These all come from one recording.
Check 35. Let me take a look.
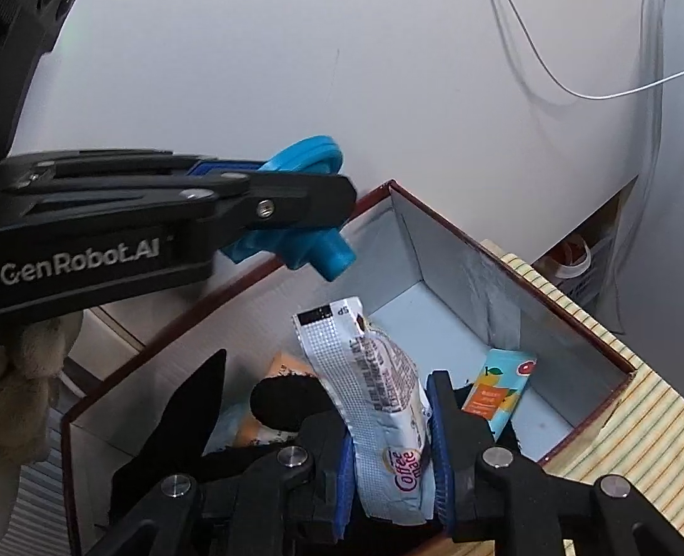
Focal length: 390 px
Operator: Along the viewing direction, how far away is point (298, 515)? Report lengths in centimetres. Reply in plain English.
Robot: That's 6.8 cm.
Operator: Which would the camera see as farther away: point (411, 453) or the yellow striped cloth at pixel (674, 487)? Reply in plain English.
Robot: It's the yellow striped cloth at pixel (674, 487).
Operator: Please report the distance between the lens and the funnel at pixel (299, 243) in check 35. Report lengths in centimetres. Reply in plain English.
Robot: Around 13.5 cm.
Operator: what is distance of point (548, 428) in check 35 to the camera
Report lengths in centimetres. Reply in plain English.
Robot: 19.4 cm.
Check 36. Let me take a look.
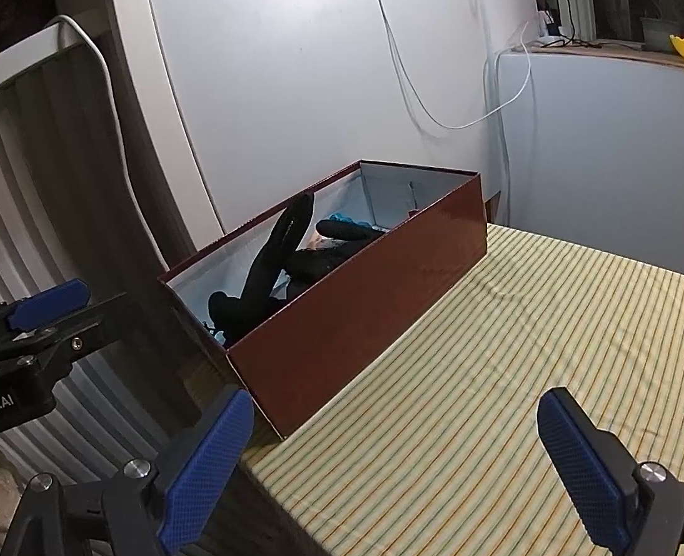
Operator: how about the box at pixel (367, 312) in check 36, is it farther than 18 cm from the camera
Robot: yep
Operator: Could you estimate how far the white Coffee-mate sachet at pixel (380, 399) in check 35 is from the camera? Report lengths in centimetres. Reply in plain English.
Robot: Depth: 8.5 cm.
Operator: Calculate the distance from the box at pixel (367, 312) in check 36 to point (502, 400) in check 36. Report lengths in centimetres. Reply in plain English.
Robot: It comes to 13.0 cm.
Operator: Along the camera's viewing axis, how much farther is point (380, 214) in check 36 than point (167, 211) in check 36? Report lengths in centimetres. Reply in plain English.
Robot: By about 14.7 cm.
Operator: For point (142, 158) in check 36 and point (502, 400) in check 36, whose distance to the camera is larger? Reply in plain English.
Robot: The farther one is point (142, 158) in check 36.
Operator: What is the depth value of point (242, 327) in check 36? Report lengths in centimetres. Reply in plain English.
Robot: Approximately 33.7 cm.
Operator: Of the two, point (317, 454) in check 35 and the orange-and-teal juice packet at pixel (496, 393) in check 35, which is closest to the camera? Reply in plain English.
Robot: That's point (317, 454) in check 35.
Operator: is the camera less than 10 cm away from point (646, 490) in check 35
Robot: nope
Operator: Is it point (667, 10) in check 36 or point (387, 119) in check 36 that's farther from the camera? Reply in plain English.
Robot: That's point (667, 10) in check 36.
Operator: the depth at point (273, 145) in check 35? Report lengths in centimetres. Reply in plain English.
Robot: Its depth is about 21.7 cm.
